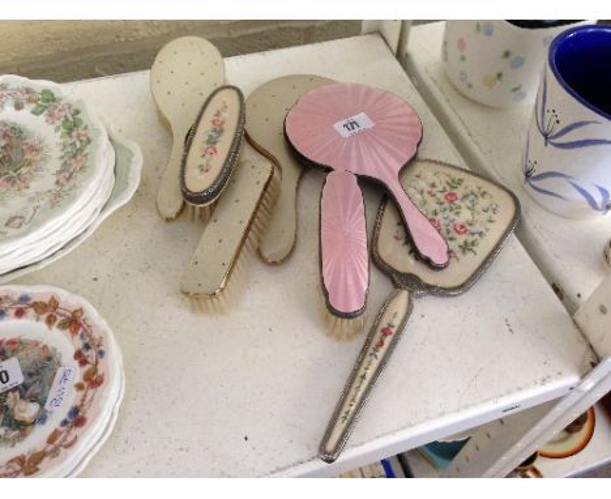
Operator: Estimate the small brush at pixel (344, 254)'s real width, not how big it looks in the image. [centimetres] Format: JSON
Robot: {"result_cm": 4.2}
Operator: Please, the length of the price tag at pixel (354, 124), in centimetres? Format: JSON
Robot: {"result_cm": 3.7}
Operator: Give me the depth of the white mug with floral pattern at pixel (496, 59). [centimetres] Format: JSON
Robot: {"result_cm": 100.0}
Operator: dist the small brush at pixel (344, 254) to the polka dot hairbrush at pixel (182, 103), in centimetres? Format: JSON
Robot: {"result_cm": 26.5}
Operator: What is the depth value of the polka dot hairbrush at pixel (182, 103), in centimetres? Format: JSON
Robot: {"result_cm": 100.1}
